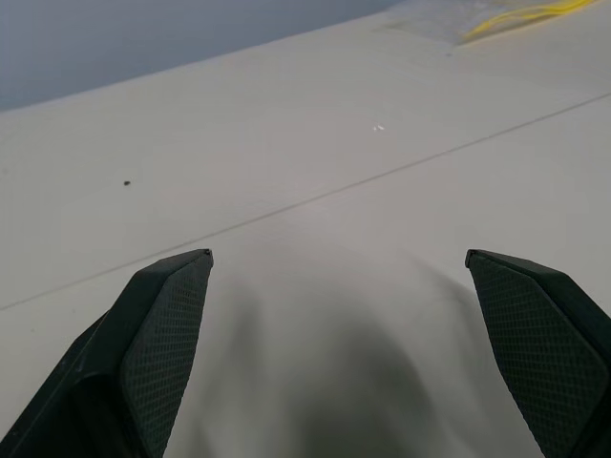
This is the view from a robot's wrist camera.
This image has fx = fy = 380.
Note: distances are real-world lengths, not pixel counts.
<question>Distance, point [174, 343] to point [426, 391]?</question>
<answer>Roughly 7.3 cm.</answer>
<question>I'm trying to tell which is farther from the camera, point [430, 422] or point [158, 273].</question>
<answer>Point [430, 422].</answer>
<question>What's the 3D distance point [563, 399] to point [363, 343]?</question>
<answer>Roughly 6.4 cm.</answer>
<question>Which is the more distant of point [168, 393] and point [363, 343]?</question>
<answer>Point [363, 343].</answer>
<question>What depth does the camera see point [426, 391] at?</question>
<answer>Roughly 10.9 cm.</answer>
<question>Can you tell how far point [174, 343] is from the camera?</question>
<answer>Roughly 7.6 cm.</answer>
